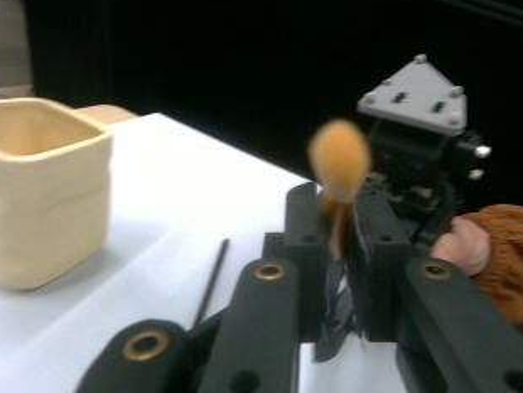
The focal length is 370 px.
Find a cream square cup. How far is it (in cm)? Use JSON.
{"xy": [43, 233], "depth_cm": 24.0}
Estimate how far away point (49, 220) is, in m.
0.24
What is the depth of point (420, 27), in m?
0.94
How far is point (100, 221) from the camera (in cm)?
28.7
